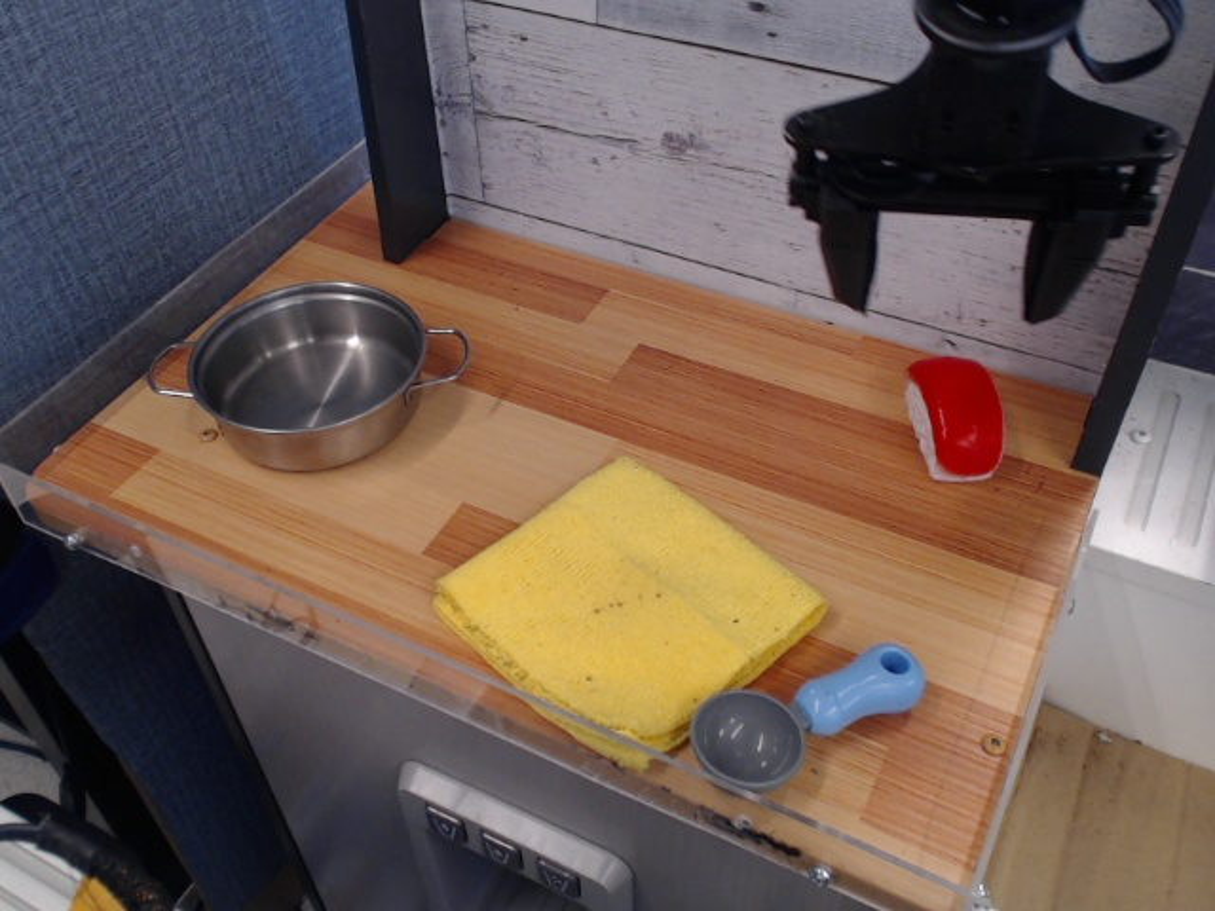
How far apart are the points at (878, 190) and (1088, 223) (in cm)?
5.8
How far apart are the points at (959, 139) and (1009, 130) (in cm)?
1.2
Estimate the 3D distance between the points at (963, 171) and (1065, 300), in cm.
6.2
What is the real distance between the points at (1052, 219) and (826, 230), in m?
0.062
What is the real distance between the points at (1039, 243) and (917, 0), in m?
0.103
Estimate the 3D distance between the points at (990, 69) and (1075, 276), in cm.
7.8
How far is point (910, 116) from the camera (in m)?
0.321
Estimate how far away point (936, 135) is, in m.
0.304
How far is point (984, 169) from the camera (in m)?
0.308
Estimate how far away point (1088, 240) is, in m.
0.320
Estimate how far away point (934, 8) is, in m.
0.277
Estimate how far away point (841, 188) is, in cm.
33.0
